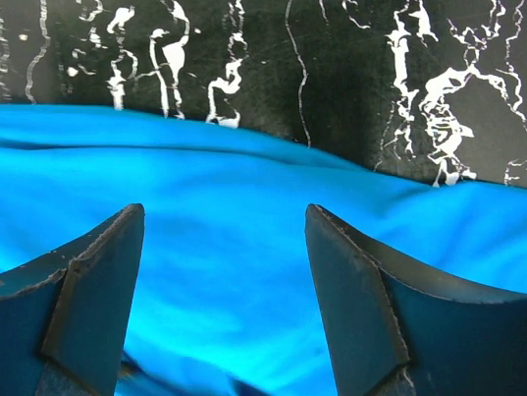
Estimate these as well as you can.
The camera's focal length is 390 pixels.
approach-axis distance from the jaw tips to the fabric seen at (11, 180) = 10.0 centimetres
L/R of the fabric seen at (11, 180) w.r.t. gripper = left
